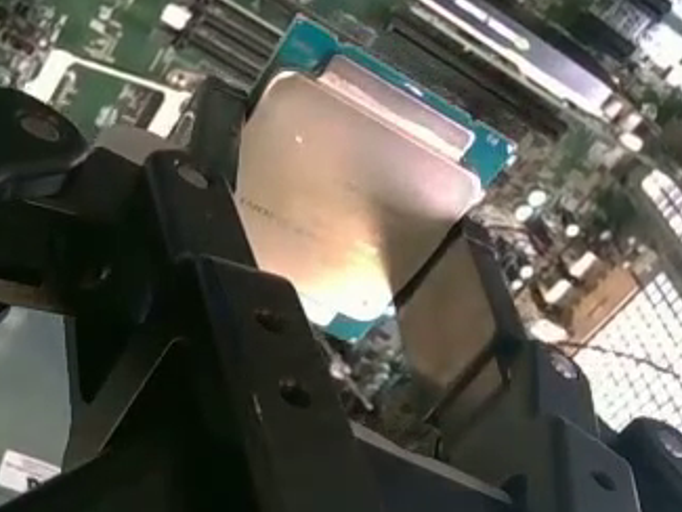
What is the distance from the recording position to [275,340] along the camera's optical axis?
0.278 feet

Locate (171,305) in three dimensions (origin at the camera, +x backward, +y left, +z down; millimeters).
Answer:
(-91, 19, 5)

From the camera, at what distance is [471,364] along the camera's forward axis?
13.0 centimetres

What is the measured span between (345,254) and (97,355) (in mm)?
54

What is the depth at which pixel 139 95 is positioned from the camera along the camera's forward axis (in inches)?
13.44

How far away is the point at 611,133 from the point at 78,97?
21.2 centimetres

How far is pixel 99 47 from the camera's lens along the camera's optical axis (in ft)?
1.082

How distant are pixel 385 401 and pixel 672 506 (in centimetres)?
34.2

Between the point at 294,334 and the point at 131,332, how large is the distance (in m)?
0.023

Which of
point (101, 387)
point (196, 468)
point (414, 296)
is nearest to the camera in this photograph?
point (196, 468)

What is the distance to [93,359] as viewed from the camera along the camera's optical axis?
0.336 ft

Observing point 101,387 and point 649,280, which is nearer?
point 101,387

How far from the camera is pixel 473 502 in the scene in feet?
0.291

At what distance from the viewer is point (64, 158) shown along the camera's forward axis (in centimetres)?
10.1

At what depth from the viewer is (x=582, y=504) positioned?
0.282 feet

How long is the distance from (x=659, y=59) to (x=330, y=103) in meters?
0.257

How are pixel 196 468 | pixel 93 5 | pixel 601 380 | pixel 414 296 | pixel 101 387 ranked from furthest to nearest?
pixel 601 380, pixel 93 5, pixel 414 296, pixel 101 387, pixel 196 468

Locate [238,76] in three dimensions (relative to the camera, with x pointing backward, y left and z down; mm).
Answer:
(-339, 43, -74)

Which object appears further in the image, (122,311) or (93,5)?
(93,5)

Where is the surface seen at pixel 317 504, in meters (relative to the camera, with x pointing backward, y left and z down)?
(-0.068, 0.002, 0.020)

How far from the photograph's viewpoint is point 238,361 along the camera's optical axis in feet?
0.260

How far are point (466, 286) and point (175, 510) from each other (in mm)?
79

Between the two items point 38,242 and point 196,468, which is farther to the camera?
point 38,242
